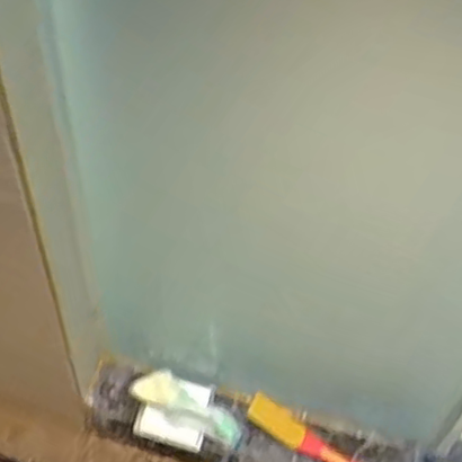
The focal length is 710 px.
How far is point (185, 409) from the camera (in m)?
0.901
